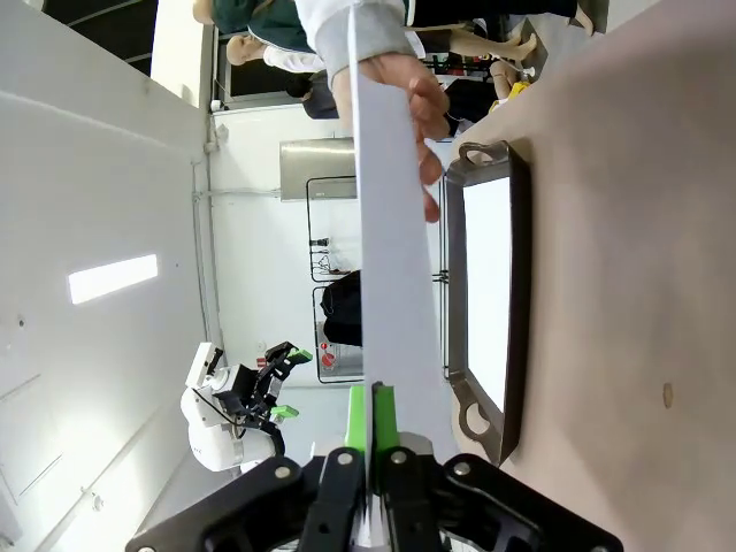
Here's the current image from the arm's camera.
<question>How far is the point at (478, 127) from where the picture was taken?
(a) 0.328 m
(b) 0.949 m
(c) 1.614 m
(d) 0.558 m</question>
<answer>d</answer>
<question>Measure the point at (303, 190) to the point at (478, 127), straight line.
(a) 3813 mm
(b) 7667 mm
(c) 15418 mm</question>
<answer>a</answer>
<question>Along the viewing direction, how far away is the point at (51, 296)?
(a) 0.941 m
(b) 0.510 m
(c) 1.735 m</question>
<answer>c</answer>
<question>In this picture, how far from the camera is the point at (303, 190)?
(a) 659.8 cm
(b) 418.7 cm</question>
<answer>b</answer>
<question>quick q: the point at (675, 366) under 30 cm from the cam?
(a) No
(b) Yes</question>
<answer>b</answer>
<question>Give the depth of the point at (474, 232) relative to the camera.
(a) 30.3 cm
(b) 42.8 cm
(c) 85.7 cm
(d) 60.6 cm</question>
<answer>d</answer>
